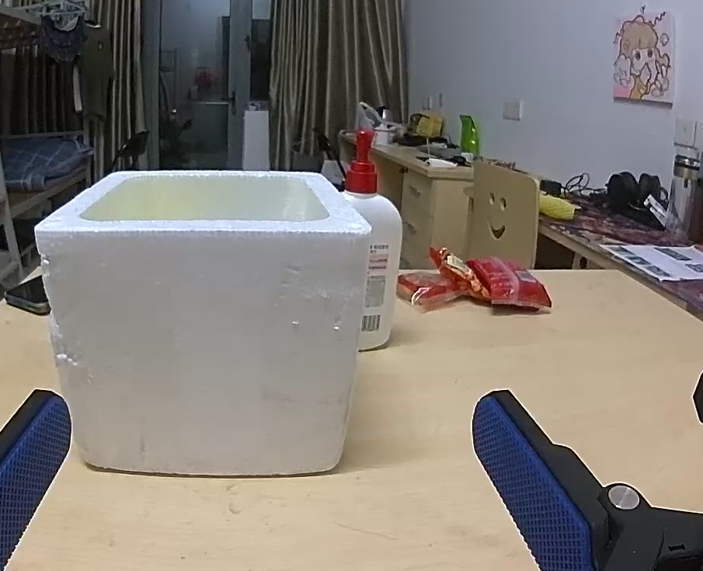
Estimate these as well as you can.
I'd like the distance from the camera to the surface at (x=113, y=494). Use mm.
245
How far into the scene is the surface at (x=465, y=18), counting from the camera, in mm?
2493
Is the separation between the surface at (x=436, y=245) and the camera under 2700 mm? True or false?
True.
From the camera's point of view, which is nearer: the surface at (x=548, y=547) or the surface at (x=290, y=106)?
surface at (x=548, y=547)
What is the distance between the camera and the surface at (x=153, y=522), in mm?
233
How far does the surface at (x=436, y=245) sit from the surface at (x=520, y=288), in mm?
1333
